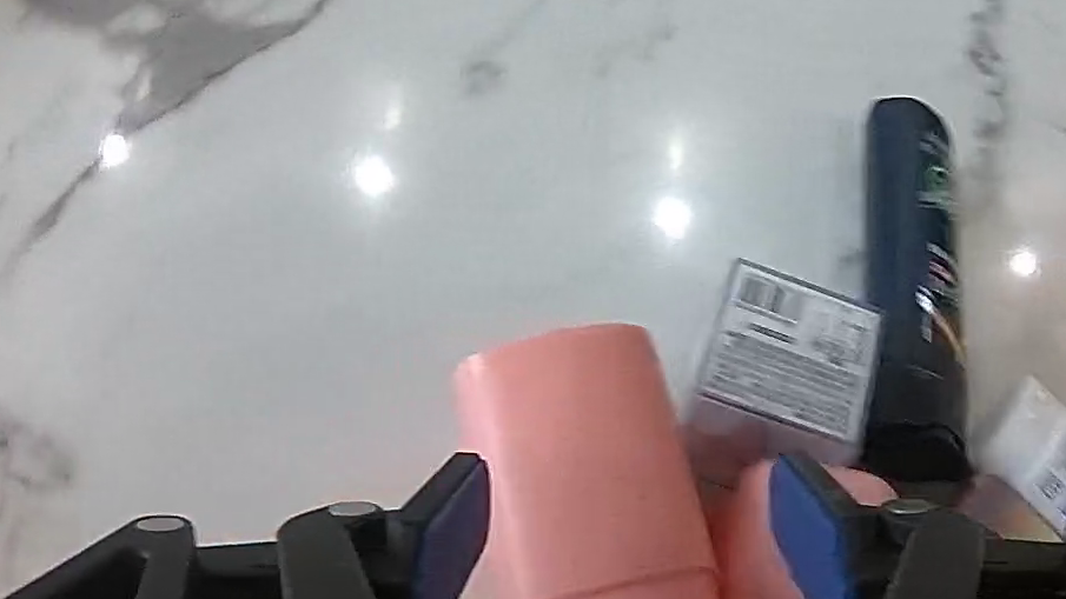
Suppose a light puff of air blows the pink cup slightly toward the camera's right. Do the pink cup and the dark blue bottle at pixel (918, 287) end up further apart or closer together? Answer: Closer together
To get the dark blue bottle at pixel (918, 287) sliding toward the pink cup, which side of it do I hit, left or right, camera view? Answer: Right
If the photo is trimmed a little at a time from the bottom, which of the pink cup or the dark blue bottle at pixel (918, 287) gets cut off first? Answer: The pink cup
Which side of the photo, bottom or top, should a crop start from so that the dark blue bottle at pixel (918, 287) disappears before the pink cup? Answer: Top
